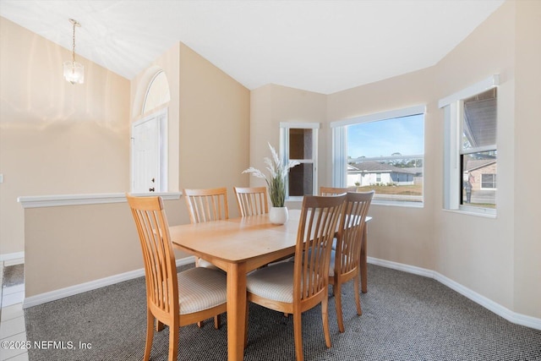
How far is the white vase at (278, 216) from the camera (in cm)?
200.0
